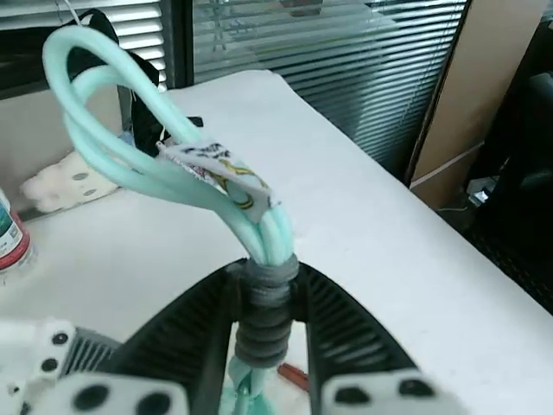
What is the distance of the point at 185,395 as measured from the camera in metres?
0.074

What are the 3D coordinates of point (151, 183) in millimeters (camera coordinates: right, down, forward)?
(-41, -7, 120)

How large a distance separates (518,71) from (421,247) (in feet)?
3.138

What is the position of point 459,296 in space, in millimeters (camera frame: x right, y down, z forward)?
(215, 109, 481)

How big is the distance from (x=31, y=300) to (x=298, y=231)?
307mm

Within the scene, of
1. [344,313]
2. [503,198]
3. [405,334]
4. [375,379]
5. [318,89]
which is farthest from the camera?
[318,89]

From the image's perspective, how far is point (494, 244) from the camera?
0.691 m

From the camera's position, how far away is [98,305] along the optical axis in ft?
1.343

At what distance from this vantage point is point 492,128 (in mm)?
1304

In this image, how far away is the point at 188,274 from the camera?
0.448 metres

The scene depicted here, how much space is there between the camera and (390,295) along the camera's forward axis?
468 millimetres

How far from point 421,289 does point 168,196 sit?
42.7 centimetres

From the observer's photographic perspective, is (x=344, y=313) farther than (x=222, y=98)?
No

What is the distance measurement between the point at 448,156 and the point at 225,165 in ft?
4.105

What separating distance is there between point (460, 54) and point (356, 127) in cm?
29.5

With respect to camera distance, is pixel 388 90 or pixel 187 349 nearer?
pixel 187 349

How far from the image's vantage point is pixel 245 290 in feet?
0.412

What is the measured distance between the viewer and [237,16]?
2.190 feet

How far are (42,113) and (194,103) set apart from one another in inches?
10.98

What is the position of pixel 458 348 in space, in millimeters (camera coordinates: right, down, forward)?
(193, 157, 434)

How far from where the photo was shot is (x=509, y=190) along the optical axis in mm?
632

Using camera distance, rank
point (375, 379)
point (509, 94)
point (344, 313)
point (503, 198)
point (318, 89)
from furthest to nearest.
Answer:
1. point (509, 94)
2. point (318, 89)
3. point (503, 198)
4. point (344, 313)
5. point (375, 379)
